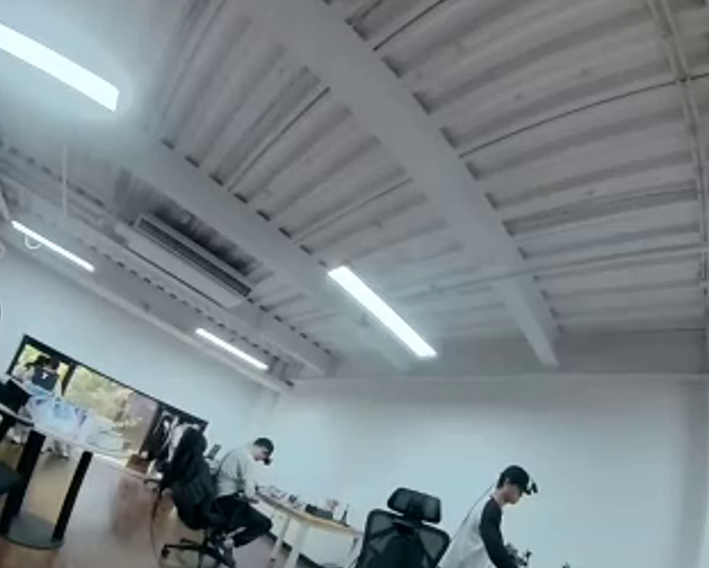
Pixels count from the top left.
1. quick q: the point at 329,461 farther from cam than the point at 602,425? Return a boolean.
true
2. Please determine how far apart the point at 523,299 and the point at 602,425 are.
around 1.20 m
3. How far off is the point at 229,320 from whoever took this picture?
around 4.52 m
4. Calculate the distance from the point at 352,76 to the point at 329,461.
around 3.94 m
